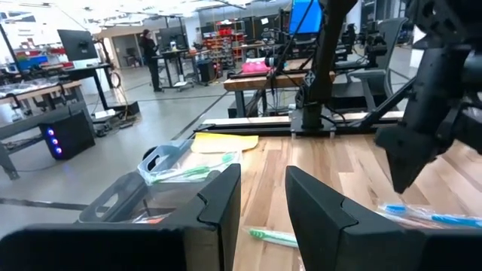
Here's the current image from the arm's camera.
Relative to where the hand is now, is the toothbrush at (394, 209) left or right? Tell me briefly.
Answer:
Right, judging by the image.
After going 500 mm forward, am I still short of the toothbrush at (394, 209)?
Answer:
Nope.
To aim straight at the toothbrush at (394, 209), how far up or down in the gripper's own frame should the gripper travel? Tell me briefly.
Answer:
It's 198 mm down.
